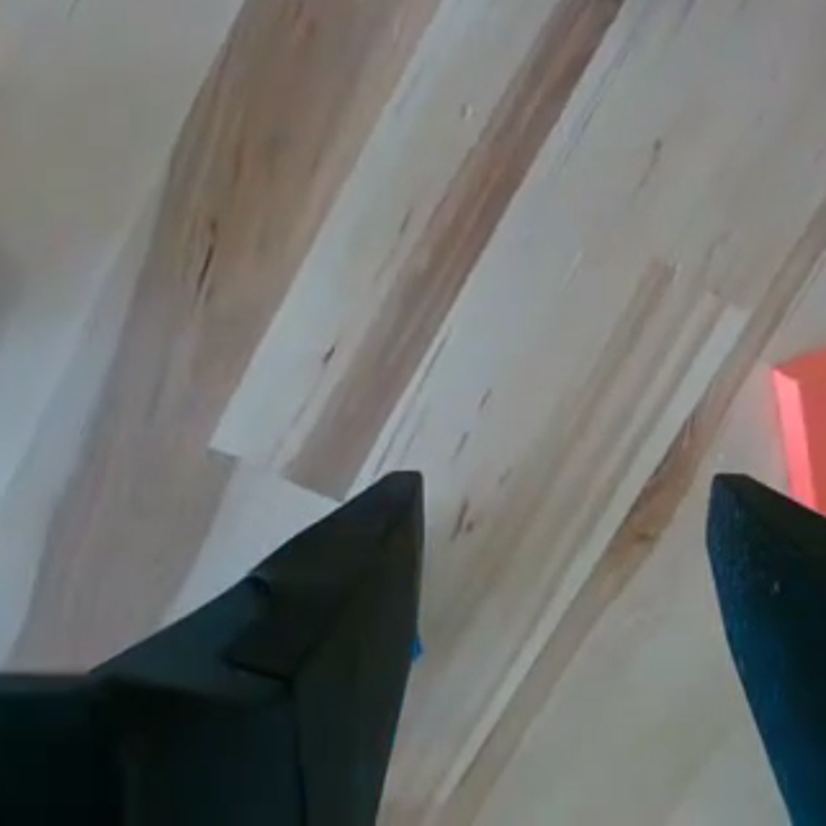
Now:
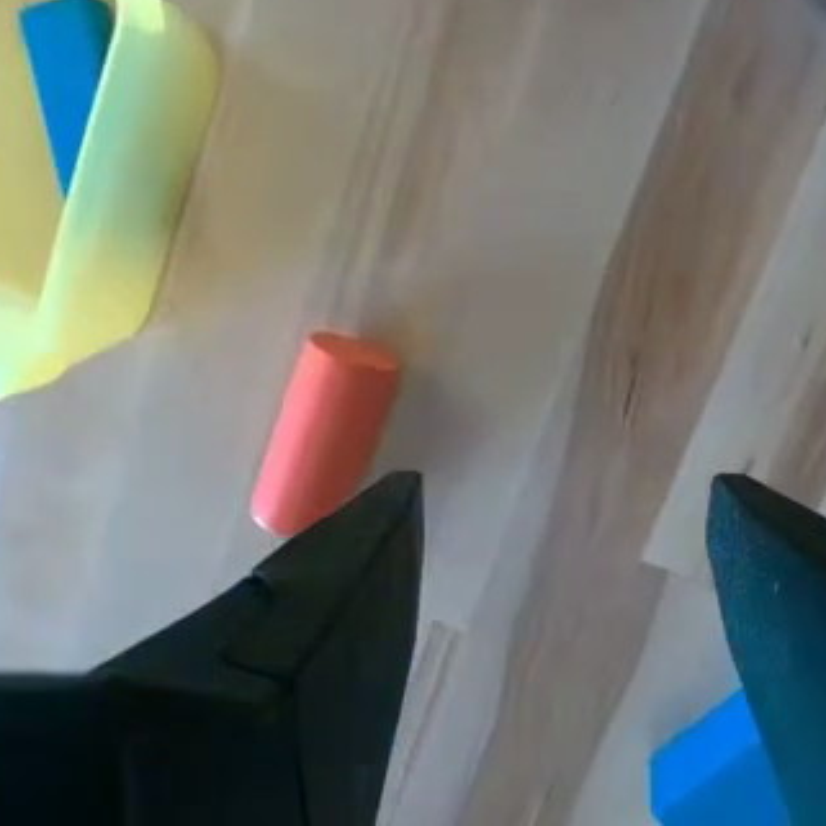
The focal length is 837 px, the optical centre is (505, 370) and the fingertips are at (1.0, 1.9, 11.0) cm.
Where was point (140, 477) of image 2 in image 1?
out of view
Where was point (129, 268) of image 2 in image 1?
out of view
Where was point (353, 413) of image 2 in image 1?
out of view
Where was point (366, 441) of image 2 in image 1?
out of view
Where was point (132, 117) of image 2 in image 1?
out of view
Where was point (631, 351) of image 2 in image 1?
[211, 216]
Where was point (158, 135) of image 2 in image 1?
out of view
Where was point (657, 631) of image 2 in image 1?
[221, 520]
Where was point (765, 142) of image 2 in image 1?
[382, 2]
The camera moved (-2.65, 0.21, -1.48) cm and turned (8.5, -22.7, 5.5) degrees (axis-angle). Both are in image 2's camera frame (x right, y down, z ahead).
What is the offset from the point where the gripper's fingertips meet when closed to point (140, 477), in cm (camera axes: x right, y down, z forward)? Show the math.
Same point in image 1: out of view, so can't triangulate
Depth ~ 28.8 cm
Right of the camera = (x - centre x) * depth / focal length = (140 - 505) * 28.8 / 837 = -12.6 cm
Down from the camera = (y - centre y) * depth / focal length = (477 - 370) * 28.8 / 837 = 3.7 cm
Offset = (right, down, depth) - fingertips = (-12.6, 3.7, 28.8) - (1.0, 1.9, 11.0) = (-13.6, 1.8, 17.8) cm
Is that point where the fingertips would close? no
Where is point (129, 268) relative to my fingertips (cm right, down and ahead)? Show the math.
Same point in image 1: out of view, so can't triangulate
Depth ~ 25.2 cm
Right of the camera = (x - centre x) * depth / focal length = (129 - 505) * 25.2 / 837 = -11.3 cm
Down from the camera = (y - centre y) * depth / focal length = (268 - 370) * 25.2 / 837 = -3.1 cm
Offset = (right, down, depth) - fingertips = (-11.3, -3.1, 25.2) - (1.0, 1.9, 11.0) = (-12.3, -5.0, 14.2) cm
Is that point where the fingertips would close? no
